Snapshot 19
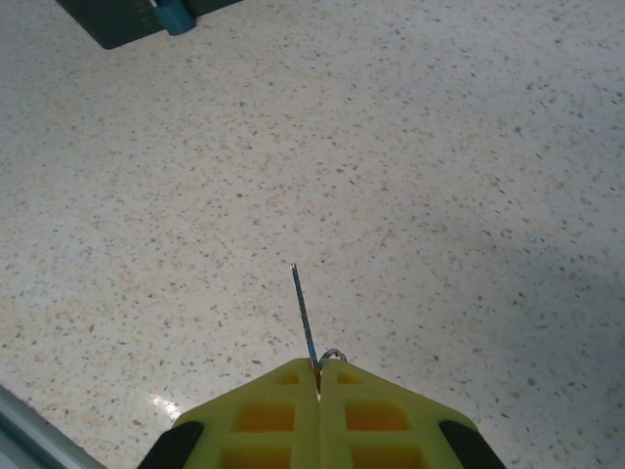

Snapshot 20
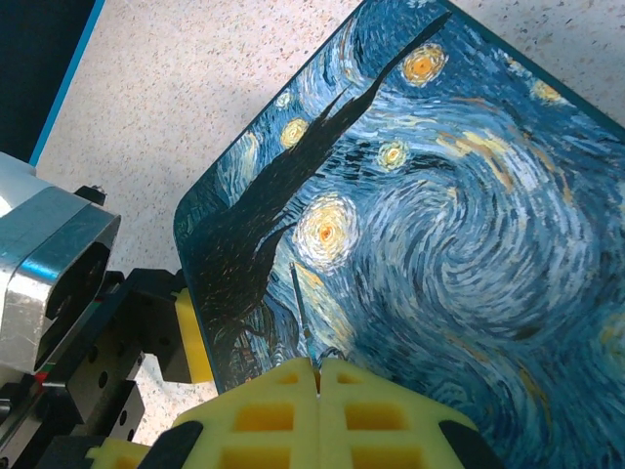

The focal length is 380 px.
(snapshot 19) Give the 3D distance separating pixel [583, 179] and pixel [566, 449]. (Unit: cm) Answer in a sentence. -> I'd say 14.2 centimeters.
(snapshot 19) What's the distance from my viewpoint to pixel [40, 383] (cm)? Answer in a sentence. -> Pixel [40, 383] sits about 26.0 centimeters away.
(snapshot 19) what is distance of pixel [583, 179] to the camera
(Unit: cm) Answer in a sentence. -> It's roughly 21.3 centimeters from the lens.
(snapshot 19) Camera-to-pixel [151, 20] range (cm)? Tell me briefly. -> 31.7 centimeters.
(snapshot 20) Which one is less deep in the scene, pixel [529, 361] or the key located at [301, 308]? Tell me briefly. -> Closer: pixel [529, 361]
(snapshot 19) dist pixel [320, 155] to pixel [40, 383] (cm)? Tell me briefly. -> approx 24.7 centimeters
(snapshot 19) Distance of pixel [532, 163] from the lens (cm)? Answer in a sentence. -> The depth is 22.2 centimeters.
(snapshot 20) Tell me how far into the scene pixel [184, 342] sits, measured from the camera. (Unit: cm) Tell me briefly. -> Approximately 18.2 centimeters.
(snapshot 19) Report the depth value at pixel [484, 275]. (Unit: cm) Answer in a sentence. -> Its depth is about 21.2 centimeters.
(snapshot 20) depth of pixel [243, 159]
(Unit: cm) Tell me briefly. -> Close to 14.4 centimeters.
